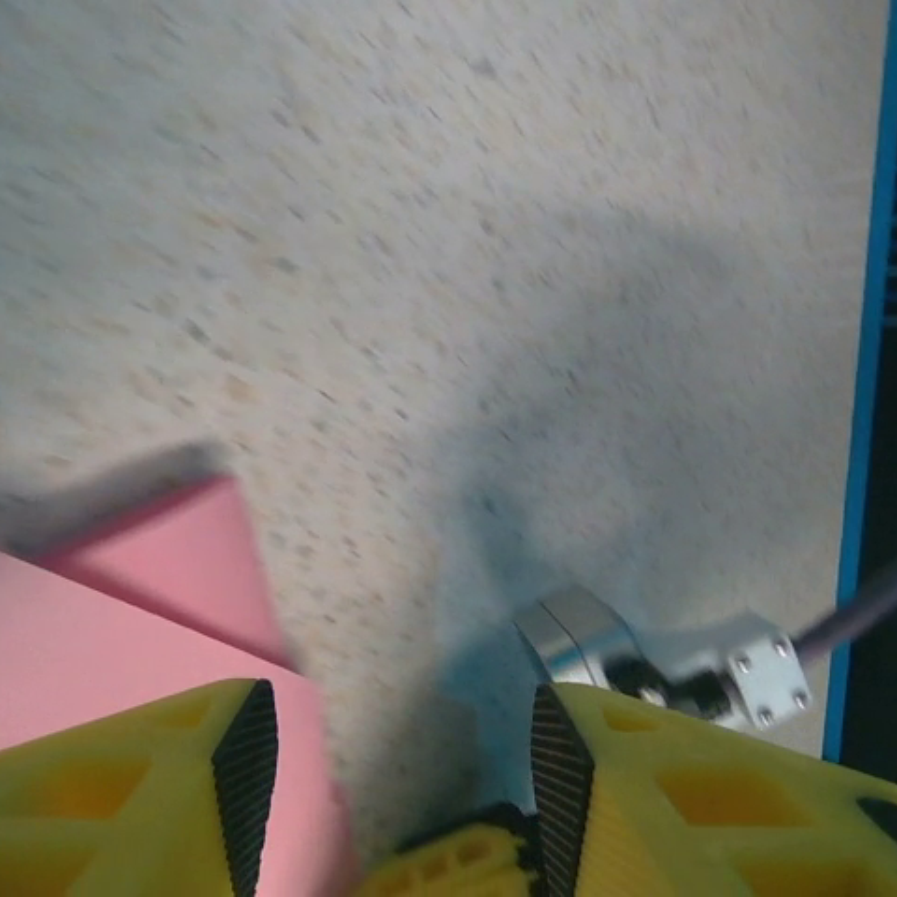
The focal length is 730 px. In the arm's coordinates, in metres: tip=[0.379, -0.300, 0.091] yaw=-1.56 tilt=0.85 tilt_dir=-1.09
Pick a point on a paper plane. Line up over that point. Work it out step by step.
Paper plane: pixel (40, 636)
Where the gripper would land: (128, 579)
Gap right in the picture ≈ -0.018 m
Gap up in the picture ≈ -0.008 m
Picture right, in the arm's axes = (cos(yaw), sin(yaw)) = (cos(-1.56), sin(-1.56)) = (0.011, -1.000)
Picture up, in the arm's axes = (-sin(yaw), cos(yaw)) = (1.000, 0.011)
Move = gap right · picture right + gap up · picture up = -0.018 · (0.011, -1.000) + (-0.008) · (1.000, 0.011) = (-0.008, 0.018) m
Target = tip + move = (0.379, -0.300) + (-0.008, 0.018) = (0.371, -0.282) m
Length of the move = √((-0.008)² + 0.018²) = 0.01970 m
Lined up before the move (within 0.02 m)? 0.01970 < 0.02, so yes
